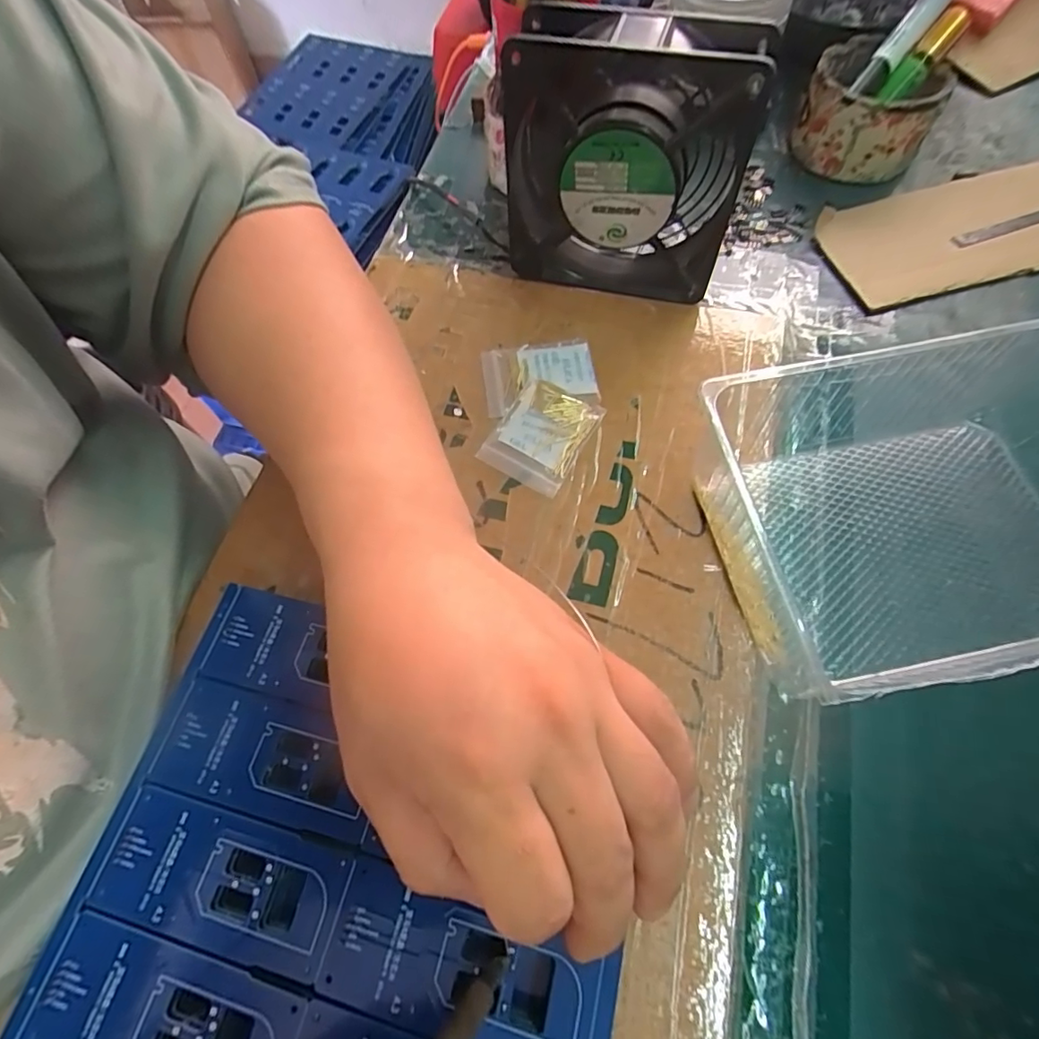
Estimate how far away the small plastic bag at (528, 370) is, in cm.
30.0
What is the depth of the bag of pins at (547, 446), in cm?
28.2
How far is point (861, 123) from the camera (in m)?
0.33
